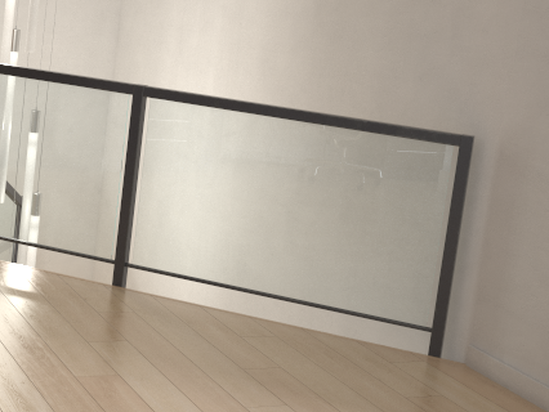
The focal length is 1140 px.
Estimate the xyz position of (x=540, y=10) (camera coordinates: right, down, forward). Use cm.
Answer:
(110, -81, 479)

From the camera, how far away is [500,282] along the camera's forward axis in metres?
5.00

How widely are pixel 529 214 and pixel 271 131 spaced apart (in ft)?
4.00

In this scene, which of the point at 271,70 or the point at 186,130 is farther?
the point at 271,70

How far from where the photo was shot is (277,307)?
21.9 ft

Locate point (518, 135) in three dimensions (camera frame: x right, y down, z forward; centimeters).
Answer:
(102, -30, 490)

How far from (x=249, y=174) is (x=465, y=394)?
1.40 m

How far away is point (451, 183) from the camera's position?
529 centimetres

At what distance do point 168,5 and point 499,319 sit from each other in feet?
13.3

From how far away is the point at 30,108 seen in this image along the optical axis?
18.5ft

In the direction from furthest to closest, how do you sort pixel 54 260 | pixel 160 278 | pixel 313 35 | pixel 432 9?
pixel 54 260, pixel 160 278, pixel 313 35, pixel 432 9

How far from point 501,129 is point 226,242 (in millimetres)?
1385

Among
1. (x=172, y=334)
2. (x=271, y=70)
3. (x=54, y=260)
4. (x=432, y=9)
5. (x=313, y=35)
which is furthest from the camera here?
(x=54, y=260)

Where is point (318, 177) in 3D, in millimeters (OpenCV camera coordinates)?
(201, -135, 5275)

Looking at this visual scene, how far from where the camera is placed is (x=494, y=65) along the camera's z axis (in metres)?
5.04

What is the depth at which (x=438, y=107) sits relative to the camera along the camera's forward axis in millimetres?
5376

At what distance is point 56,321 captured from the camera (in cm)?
497

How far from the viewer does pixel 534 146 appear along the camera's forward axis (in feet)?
15.8

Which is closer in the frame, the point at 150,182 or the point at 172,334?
the point at 172,334

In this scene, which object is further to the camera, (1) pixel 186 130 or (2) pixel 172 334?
(1) pixel 186 130

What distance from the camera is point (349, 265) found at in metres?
5.30

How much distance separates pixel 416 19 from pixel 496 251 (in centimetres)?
123

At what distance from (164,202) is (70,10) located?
373 centimetres
